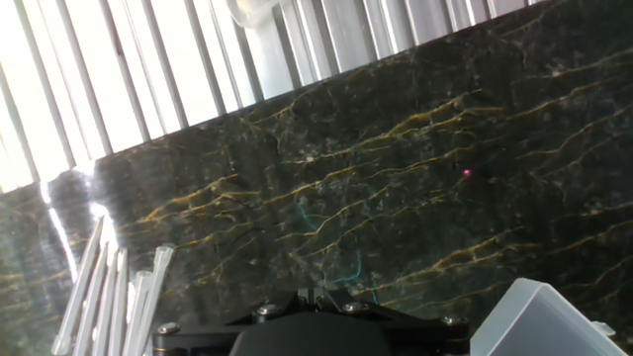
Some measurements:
In this image, is the spot at column 415, row 276 over 1200 mm away from the camera?
No
How distant is the spot at column 196, row 132 from the spot at column 386, row 277, in mm?
245
For this image, determine the depth of the spot at column 421, row 175. In mm, please.
456
